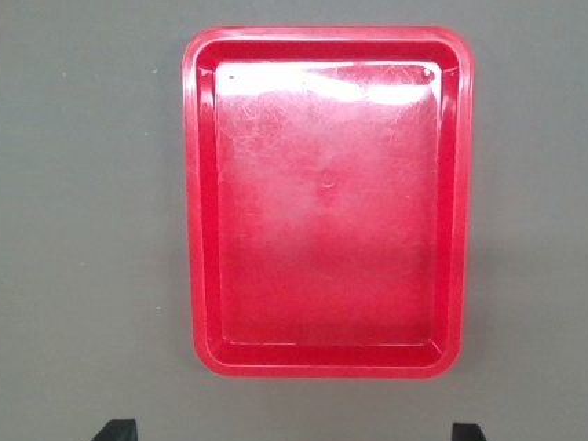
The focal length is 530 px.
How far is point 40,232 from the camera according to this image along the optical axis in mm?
561

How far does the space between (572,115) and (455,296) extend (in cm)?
20.8

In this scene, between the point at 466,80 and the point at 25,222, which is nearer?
the point at 466,80

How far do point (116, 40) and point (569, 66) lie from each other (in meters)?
0.432

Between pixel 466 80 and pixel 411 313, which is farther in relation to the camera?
pixel 411 313

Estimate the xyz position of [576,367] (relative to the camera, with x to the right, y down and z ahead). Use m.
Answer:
(0.295, 0.153, 0.527)

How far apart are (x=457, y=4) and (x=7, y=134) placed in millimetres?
454

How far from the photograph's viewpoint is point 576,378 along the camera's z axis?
1.734 feet

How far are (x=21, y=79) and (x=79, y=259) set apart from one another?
184 mm

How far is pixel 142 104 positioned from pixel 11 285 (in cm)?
23.6

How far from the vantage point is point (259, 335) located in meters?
0.553

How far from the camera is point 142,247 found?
1.815 ft

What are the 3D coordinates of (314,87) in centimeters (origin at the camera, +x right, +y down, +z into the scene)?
(2.1, -12.6, 51.4)

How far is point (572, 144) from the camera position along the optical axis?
1.636 ft

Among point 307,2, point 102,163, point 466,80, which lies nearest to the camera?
point 466,80

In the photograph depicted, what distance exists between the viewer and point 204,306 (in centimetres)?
52.7

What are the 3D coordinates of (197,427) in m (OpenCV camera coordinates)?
(-0.104, 0.224, 0.575)

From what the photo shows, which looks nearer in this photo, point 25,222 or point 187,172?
point 187,172

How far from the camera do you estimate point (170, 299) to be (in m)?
0.558

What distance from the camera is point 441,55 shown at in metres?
0.486

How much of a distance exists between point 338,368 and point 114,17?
40.0cm

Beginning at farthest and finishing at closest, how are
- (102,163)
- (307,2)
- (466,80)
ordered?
(102,163) → (307,2) → (466,80)

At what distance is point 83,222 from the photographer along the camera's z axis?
21.87 inches
